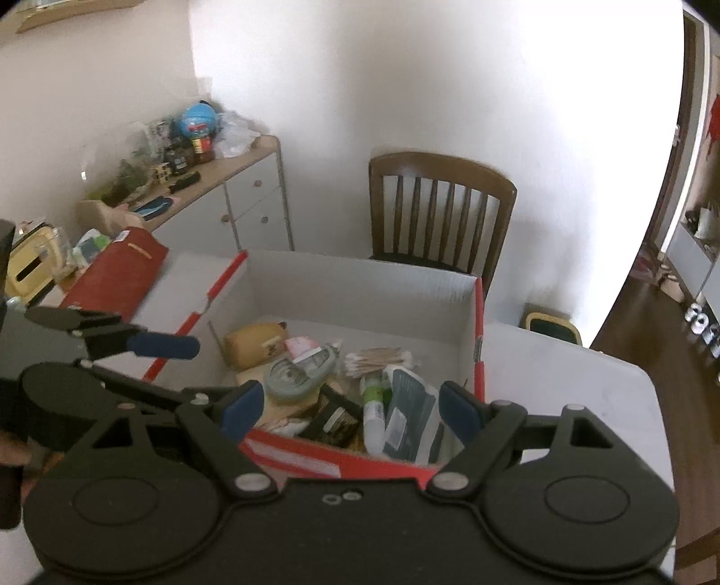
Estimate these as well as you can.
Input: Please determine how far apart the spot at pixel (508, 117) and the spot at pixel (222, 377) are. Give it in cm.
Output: about 92.9 centimeters
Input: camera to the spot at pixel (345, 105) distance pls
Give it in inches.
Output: about 35.2 inches
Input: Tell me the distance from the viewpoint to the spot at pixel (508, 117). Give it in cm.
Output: about 75.0 centimeters
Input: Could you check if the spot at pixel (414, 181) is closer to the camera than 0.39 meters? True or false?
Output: false
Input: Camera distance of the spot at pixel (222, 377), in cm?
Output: about 36.5 centimeters
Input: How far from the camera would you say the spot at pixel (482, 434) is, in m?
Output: about 0.074 meters
